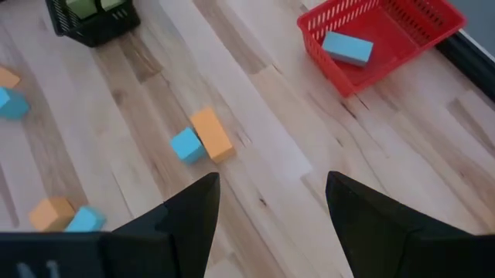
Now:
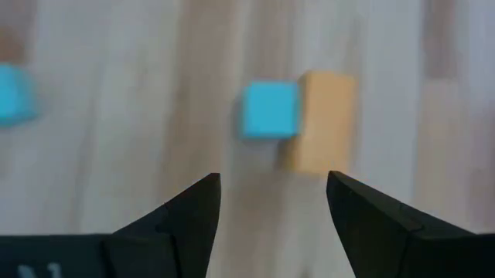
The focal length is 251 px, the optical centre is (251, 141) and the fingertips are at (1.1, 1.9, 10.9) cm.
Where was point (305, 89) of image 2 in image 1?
[193, 126]
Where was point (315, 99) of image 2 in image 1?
[198, 127]
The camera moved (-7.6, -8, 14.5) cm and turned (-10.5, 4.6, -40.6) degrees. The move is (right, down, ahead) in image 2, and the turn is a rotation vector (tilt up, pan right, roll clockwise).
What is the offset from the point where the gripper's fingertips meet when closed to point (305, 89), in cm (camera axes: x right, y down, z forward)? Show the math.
In image 1: (193, 126)
Lens distortion: small
Without the rotation = (193, 126) rotated by (10.5, -4.6, 40.6) degrees = (212, 38)
Disparity in x = 212 - 305 = -93 px
Pixels from centre = 212 - 251 = -39 px
Depth = (focal length * move right - pixels from centre * move ahead) / disparity = (251 * (-7.6) - (-39) * 14.5) / (-93) = (-1907.6 - (-565.5)) / (-93) = -1342.1 / (-93) = 14.4 cm
Right of the camera = (x - centre x) * depth / focal length = (305 - 251) * 14.4 / 251 = 3.1 cm
Down from the camera = (y - centre y) * depth / focal length = (89 - 141) * 14.4 / 251 = -3.0 cm
Offset = (right, down, depth) - fingertips = (3.1, -3.0, 14.4) - (1.1, 1.9, 10.9) = (2.0, -4.9, 3.5) cm
Would the fingertips close on that exact spot? no
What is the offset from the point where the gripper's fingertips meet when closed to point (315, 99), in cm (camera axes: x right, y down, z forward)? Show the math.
In image 1: (198, 127)
Lens distortion: small
Without the rotation = (198, 127) rotated by (10.5, -4.6, 40.6) degrees = (215, 42)
Disparity in x = 215 - 315 = -100 px
Pixels from centre = 215 - 251 = -36 px
Depth = (focal length * move right - pixels from centre * move ahead) / disparity = (251 * (-7.6) - (-36) * 14.5) / (-100) = (-1907.6 - (-522)) / (-100) = -1385.6 / (-100) = 13.9 cm
Right of the camera = (x - centre x) * depth / focal length = (315 - 251) * 13.9 / 251 = 3.5 cm
Down from the camera = (y - centre y) * depth / focal length = (99 - 141) * 13.9 / 251 = -2.3 cm
Offset = (right, down, depth) - fingertips = (3.5, -2.3, 13.9) - (1.1, 1.9, 10.9) = (2.4, -4.2, 3.0) cm
Would the fingertips close on that exact spot? no
